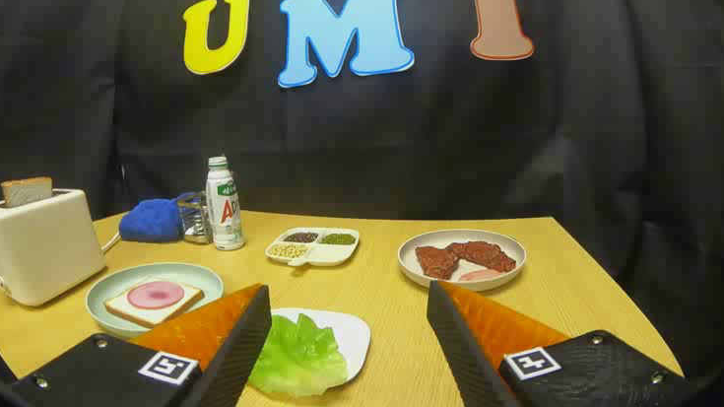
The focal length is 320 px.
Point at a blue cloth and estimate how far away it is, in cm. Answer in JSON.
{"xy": [151, 220], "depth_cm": 58.7}
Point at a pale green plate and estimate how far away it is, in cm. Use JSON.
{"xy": [104, 289], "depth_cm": 31.1}
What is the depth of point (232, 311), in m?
0.111
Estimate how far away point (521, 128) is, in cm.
63.6
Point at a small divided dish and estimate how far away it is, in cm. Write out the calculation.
Pixel: (312, 247)
Endpoints: (267, 246), (357, 246)
Size in pixels = 357 - 267 = 90 px
Real size ≈ 16.5 cm
Depth = focal length * real size / size in pixels = 320 * 16.5 / 90 = 58.7 cm
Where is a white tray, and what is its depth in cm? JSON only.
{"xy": [349, 337], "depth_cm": 30.3}
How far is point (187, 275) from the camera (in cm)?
41.4
